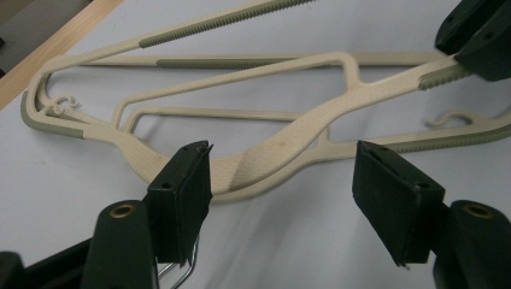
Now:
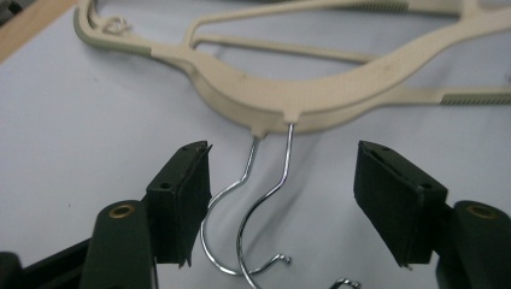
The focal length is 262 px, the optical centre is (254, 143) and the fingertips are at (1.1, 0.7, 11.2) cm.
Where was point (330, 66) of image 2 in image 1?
[261, 128]
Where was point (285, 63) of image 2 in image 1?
[218, 128]
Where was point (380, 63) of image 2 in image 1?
[275, 139]
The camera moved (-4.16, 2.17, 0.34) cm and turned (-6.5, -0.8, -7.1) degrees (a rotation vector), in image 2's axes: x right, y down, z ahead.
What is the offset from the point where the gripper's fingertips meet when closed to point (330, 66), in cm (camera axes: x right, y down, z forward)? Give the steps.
In image 1: (261, 128)
Lens distortion: small
Corrected for the turn = (261, 128) rotated by (6.5, 0.8, 7.1) degrees = (268, 99)
Parallax in x = 268 - 330 = -62 px
Pixels from centre = 268 - 254 = 14 px
Depth = (focal length * move right - pixels from centre * move ahead) / parallax = (262 * (-4.16) - 14 * 0.34) / (-62) = (-1089.92 - 4.76) / (-62) = -1094.68 / (-62) = 17.7 cm
Right of the camera = (x - centre x) * depth / focal length = (330 - 254) * 17.7 / 262 = 5.1 cm
Down from the camera = (y - centre y) * depth / focal length = (66 - 143) * 17.7 / 262 = -5.2 cm
Offset = (right, down, depth) - fingertips = (5.1, -5.2, 17.7) - (1.1, 0.7, 11.2) = (4.0, -5.9, 6.5) cm
Between the fingers? no
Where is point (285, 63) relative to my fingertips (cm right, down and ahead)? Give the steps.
In image 1: (218, 128)
Lens distortion: small
Corrected for the turn = (218, 128) rotated by (6.5, 0.8, 7.1) degrees = (225, 94)
Parallax in x = 225 - 285 = -60 px
Pixels from centre = 225 - 254 = -29 px
Depth = (focal length * move right - pixels from centre * move ahead) / parallax = (262 * (-4.16) - (-29) * 0.34) / (-60) = (-1089.92 - (-9.86)) / (-60) = -1080.06 / (-60) = 18.0 cm
Right of the camera = (x - centre x) * depth / focal length = (285 - 254) * 18.0 / 262 = 2.1 cm
Down from the camera = (y - centre y) * depth / focal length = (63 - 143) * 18.0 / 262 = -5.5 cm
Offset = (right, down, depth) - fingertips = (2.1, -5.5, 18.0) - (1.1, 0.7, 11.2) = (1.0, -6.2, 6.8) cm
Between the fingers? no
